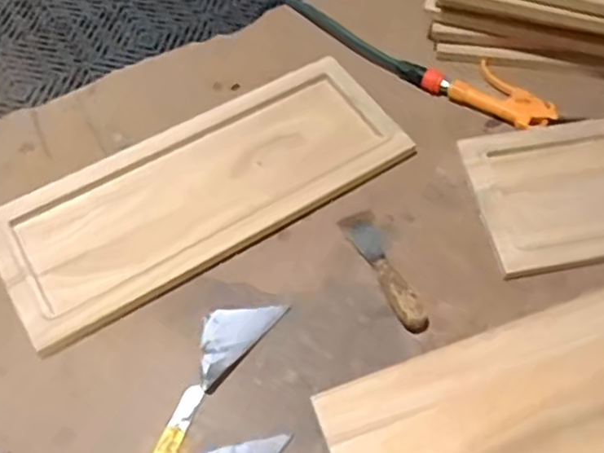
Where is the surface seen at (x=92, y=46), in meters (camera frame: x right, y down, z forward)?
(-0.681, -0.589, 2.066)

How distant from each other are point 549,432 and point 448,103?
41.5 centimetres

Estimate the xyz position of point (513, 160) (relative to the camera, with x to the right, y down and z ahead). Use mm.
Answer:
(241, -75, 693)

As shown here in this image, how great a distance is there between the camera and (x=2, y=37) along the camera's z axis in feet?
6.84

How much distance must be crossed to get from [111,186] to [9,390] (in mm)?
236

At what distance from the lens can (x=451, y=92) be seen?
0.77 metres

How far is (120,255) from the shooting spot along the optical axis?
2.192ft

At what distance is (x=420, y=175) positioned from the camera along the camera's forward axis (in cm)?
71.8

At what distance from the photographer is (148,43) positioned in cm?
205.8

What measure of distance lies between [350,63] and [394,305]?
13.90 inches

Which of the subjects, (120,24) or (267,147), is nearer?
(267,147)

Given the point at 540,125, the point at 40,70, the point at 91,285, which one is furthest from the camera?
the point at 40,70

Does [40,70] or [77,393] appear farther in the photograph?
[40,70]

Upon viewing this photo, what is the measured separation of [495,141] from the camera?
2.338ft

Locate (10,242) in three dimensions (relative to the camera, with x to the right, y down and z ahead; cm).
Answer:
(-30.0, 1.6, 65.9)

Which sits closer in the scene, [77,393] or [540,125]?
[77,393]

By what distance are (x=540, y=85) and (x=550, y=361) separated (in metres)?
0.40

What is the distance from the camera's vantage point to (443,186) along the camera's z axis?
708mm

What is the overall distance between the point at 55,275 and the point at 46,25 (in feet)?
5.72

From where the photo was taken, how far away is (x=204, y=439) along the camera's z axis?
576 millimetres

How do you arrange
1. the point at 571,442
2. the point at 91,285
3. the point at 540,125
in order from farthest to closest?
the point at 540,125
the point at 91,285
the point at 571,442

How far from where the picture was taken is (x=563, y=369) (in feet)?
1.89

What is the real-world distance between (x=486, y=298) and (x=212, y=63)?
46.7 centimetres
